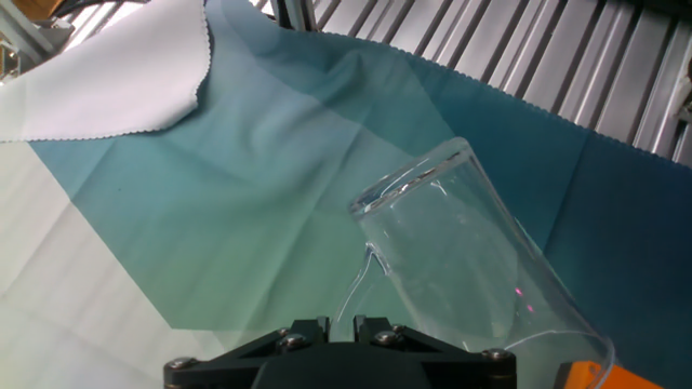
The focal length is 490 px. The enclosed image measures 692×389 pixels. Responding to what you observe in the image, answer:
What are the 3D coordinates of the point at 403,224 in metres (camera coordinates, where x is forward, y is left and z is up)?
(0.438, -0.049, -0.031)

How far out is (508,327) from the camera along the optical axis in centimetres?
40.2

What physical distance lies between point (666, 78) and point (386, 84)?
298mm

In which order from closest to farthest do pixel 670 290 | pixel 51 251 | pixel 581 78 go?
pixel 670 290, pixel 51 251, pixel 581 78

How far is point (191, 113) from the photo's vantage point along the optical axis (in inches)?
21.17

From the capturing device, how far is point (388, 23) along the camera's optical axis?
571 mm

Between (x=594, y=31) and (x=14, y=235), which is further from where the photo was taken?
(x=594, y=31)

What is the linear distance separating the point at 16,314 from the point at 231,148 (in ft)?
0.845

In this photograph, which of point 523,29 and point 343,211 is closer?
point 343,211

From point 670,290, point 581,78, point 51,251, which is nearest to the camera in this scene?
point 670,290

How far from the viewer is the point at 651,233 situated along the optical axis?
0.460 metres

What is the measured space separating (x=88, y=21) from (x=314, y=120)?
31.5 centimetres

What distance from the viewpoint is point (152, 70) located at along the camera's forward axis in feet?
1.824

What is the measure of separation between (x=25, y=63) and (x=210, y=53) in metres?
0.211

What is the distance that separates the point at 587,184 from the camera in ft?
1.580

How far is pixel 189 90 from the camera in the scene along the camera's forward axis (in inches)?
21.25

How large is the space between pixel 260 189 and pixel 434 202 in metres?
0.179

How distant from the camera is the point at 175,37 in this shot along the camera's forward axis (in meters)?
0.557

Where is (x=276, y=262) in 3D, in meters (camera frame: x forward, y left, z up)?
(0.470, 0.070, -0.069)

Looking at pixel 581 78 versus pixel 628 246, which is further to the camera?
pixel 581 78

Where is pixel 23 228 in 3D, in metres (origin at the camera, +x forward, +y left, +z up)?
(0.499, 0.332, -0.039)

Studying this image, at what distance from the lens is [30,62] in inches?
22.19

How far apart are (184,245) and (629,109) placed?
0.477m
